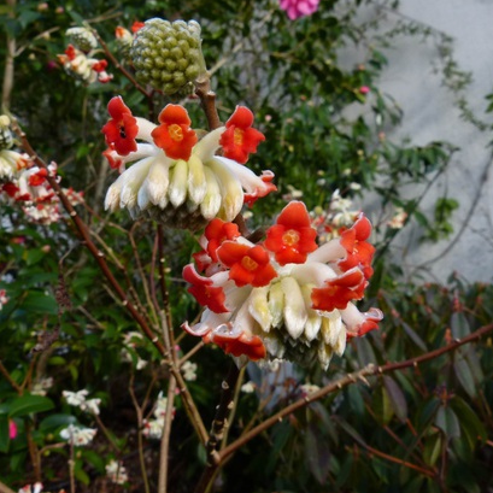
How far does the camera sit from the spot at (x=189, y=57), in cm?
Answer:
~14.8cm
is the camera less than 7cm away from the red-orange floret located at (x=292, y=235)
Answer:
No
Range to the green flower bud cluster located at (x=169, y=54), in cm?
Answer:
~14.7cm
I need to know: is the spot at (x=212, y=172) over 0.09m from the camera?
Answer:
Yes
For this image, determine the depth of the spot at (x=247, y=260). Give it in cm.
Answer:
~13.7cm
